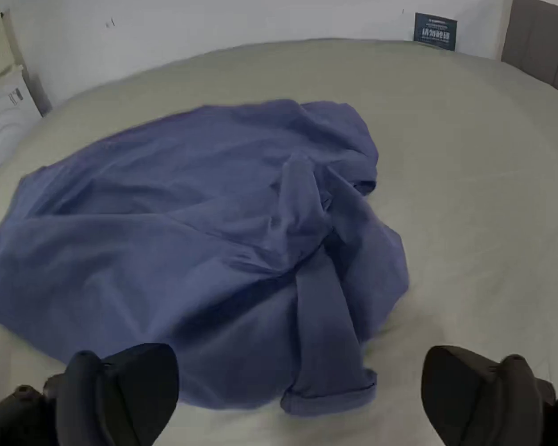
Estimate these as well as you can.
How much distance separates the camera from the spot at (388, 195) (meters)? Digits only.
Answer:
0.197
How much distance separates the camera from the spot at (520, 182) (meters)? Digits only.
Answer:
0.185
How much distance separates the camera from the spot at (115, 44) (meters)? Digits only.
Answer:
0.773
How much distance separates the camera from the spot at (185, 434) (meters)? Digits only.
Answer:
0.109
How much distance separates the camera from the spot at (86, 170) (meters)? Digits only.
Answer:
0.342
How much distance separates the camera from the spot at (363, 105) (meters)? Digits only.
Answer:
0.305
